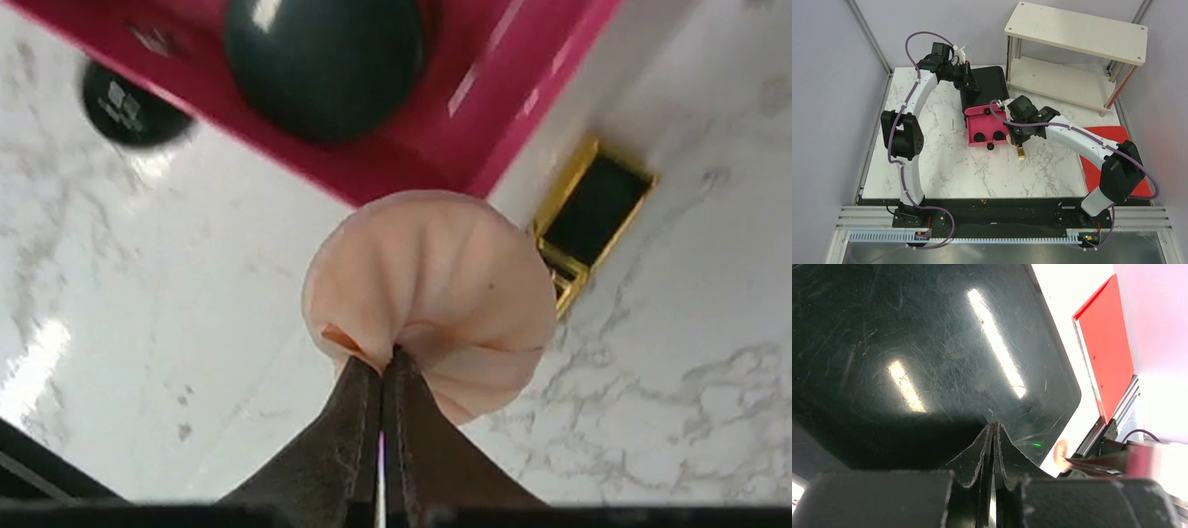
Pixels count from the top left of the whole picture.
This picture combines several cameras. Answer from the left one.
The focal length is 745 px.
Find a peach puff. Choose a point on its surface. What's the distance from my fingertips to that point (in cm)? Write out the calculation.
Where the fingertips would meet: at (383, 369), depth ≈ 14.9 cm
Peach puff: at (432, 307), depth ≈ 14.0 cm
Ahead = object depth − fingertip depth = 14.0 − 14.9 = -0.9 cm
Right of the fingertips ≈ 0.9 cm
Down from the fingertips ≈ -1.3 cm
Total distance = √(ahead² + right² + down²) = √((-0.9)² + 0.9² + (-1.3)²) = 1.8 cm
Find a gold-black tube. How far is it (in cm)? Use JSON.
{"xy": [599, 214], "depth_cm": 23.1}
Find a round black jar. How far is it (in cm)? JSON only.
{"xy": [326, 33], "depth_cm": 15.7}
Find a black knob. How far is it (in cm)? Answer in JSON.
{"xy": [135, 103], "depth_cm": 17.7}
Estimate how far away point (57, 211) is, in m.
0.279
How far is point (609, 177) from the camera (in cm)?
22.8
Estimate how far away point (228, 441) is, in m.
0.303
